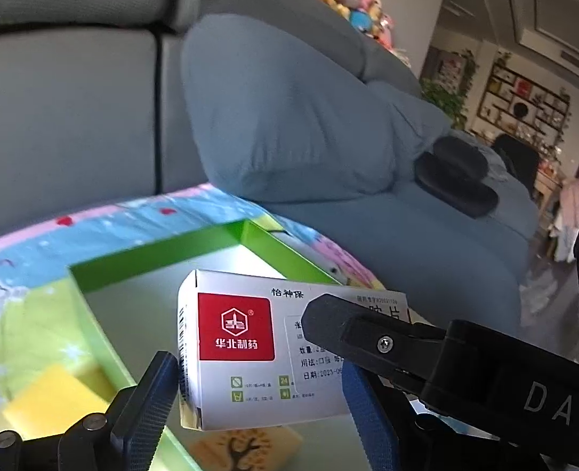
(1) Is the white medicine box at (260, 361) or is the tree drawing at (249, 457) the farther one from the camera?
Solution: The tree drawing.
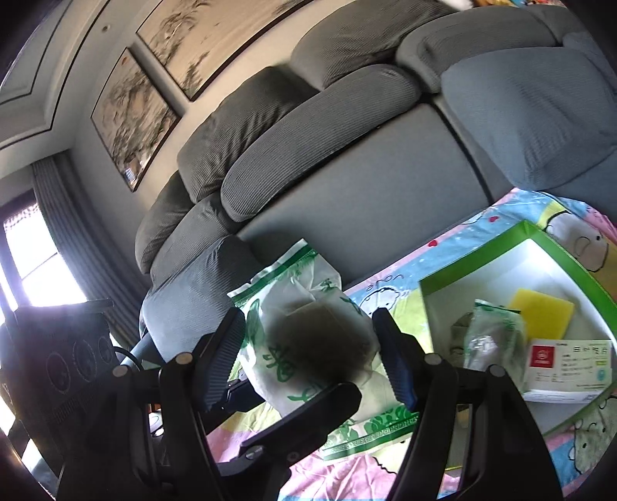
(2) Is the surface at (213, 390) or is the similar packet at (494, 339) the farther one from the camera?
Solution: The similar packet at (494, 339).
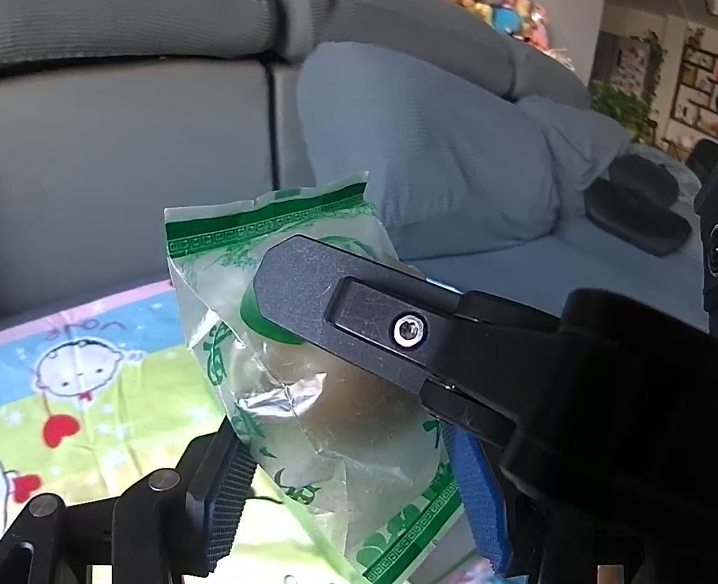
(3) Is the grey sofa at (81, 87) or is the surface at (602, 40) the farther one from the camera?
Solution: The surface at (602, 40).
